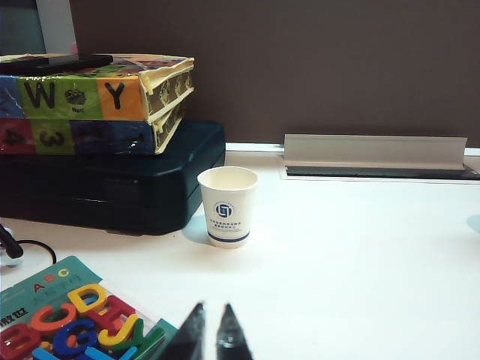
The TCP must translate sideways to align with the dark case seen at x=112, y=180, by 15.8 centimeters to the left.
